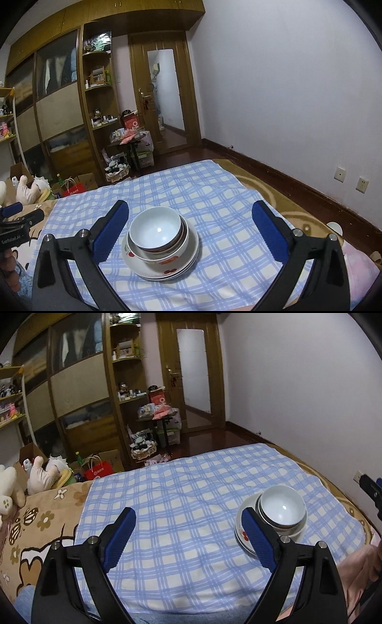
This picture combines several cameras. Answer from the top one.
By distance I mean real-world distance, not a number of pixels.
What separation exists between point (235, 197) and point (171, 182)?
0.262m

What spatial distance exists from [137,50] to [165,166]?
1.752 metres

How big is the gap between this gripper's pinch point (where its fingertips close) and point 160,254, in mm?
189

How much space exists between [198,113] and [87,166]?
1.794 metres

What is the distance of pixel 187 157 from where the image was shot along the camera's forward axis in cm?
205.4

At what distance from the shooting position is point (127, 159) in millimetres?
1761

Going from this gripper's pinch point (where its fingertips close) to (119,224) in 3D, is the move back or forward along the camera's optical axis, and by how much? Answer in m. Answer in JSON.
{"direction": "back", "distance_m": 0.045}

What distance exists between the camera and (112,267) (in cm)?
25.1

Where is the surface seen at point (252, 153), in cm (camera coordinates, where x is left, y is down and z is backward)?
(-64.9, -6.1, -146.0)

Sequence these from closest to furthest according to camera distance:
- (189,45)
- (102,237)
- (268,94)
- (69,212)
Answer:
(102,237) → (69,212) → (268,94) → (189,45)

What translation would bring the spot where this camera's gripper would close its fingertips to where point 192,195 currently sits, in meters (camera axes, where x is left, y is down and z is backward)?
(-0.006, 0.088, -0.362)

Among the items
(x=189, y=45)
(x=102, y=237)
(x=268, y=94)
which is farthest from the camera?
(x=189, y=45)

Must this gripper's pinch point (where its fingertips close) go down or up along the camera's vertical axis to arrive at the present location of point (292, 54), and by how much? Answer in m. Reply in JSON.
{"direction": "up", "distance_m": 0.777}

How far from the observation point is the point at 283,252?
0.055 metres

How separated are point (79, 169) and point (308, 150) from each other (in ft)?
7.297

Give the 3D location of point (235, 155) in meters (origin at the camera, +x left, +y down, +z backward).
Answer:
(-0.549, -0.044, -1.740)

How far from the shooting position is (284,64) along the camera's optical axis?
762mm

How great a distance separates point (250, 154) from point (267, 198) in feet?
3.769

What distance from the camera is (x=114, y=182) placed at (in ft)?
4.554

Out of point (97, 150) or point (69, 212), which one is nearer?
point (69, 212)

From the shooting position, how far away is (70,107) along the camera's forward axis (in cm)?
110.3

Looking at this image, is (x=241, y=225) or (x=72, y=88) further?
(x=72, y=88)

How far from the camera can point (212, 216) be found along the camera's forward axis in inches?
15.24

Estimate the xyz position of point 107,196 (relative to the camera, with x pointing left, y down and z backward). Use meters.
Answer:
(0.366, 0.162, -0.558)

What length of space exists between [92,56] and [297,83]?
2.004m

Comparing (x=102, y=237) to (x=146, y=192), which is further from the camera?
(x=146, y=192)

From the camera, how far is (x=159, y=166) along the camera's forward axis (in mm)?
1879
